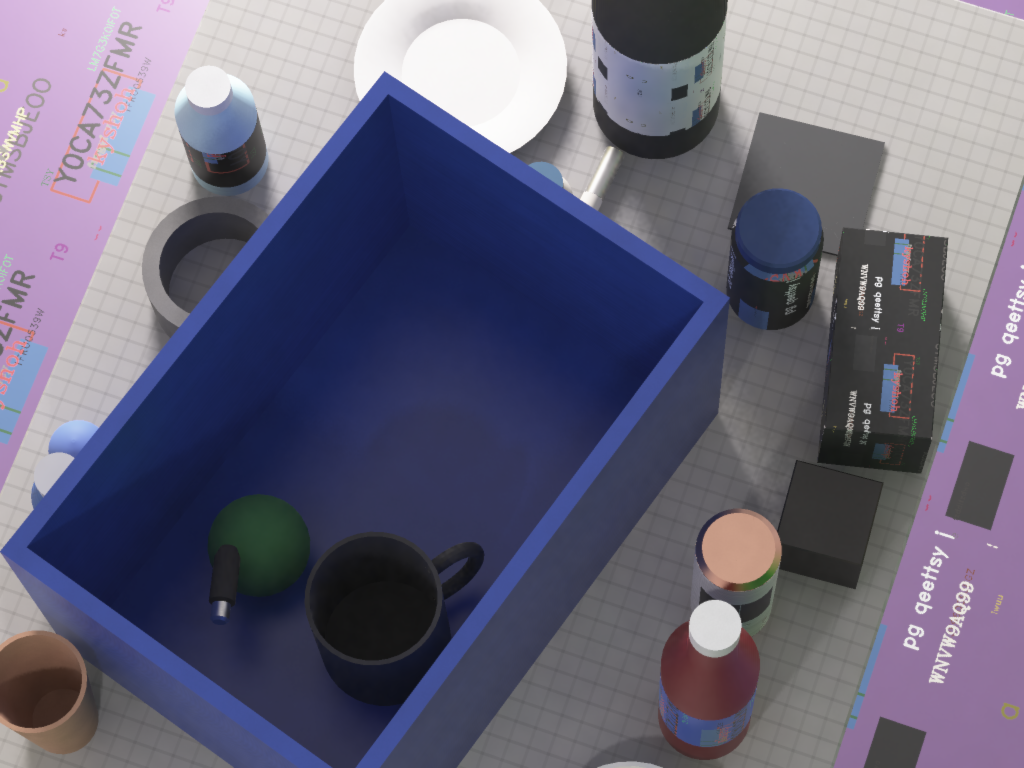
> Width of the cube located at (827, 523) please. In feet, please. Answer in JSON.
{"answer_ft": 0.2}
> Is the breadth of the jar smaller than 0.45 feet? Answer in JSON.
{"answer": true}
